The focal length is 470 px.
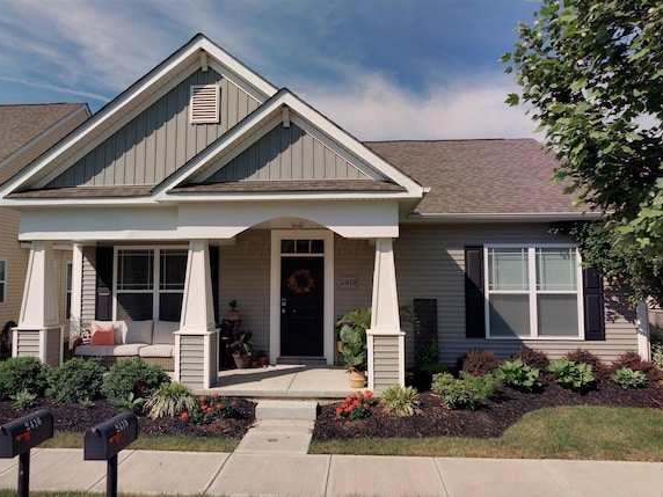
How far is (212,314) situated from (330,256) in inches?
116

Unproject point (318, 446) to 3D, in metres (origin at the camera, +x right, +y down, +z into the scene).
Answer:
(-0.17, 2.51, 5.97)

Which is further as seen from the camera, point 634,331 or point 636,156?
point 634,331

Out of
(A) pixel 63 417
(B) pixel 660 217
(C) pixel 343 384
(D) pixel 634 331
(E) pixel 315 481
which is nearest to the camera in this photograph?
(B) pixel 660 217

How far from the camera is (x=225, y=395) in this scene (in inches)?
297

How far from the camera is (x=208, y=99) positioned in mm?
9375

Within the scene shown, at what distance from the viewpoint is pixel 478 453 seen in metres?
5.83

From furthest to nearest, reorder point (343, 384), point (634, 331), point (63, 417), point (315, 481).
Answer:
point (634, 331) > point (343, 384) > point (63, 417) > point (315, 481)

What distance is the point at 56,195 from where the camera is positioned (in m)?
8.16

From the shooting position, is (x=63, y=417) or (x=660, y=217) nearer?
(x=660, y=217)

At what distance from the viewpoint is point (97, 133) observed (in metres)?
8.80

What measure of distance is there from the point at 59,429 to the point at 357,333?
4679 mm

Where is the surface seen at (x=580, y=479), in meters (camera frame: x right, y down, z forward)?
(2.70, 2.51, 5.21)

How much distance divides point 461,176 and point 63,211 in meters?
8.60

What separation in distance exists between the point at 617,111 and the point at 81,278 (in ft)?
34.5

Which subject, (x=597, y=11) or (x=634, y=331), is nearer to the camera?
(x=597, y=11)

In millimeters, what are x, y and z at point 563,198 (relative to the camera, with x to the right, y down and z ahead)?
(4852, -1042, 9994)

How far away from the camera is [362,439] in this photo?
616cm

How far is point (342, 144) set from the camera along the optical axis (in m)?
7.91

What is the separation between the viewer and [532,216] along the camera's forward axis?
9483 millimetres

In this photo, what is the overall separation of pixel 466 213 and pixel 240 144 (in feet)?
15.5

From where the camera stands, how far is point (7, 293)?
1394 centimetres

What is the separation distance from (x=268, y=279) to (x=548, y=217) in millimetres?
5878
